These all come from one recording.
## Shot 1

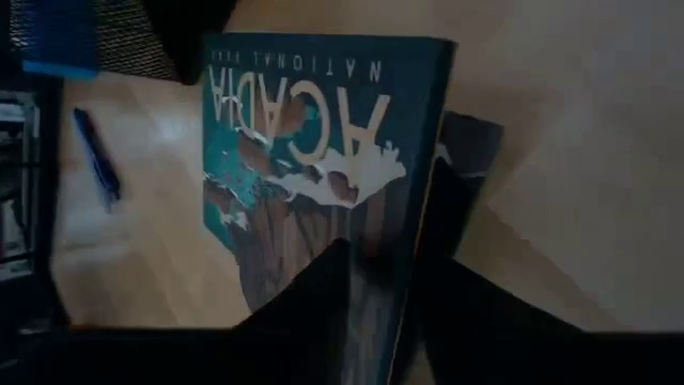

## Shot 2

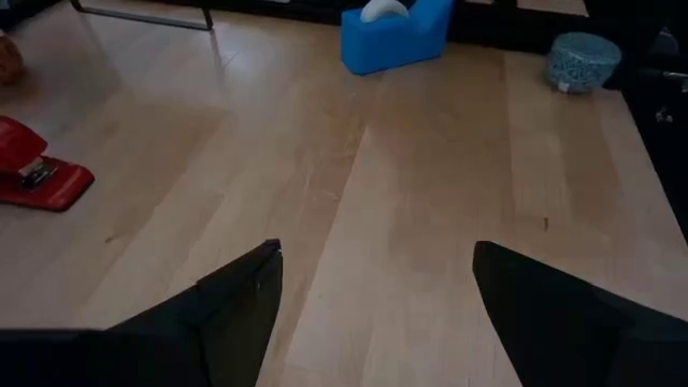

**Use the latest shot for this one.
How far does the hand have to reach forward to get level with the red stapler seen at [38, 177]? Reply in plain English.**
Approx. 14.6 cm.

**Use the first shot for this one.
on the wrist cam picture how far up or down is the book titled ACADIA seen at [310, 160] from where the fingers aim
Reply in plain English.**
Around 2.7 cm up, I think.

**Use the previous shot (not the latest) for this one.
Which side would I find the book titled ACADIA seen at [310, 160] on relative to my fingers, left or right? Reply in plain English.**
I'm going with left.

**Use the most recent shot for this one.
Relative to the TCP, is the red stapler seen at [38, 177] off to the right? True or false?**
False

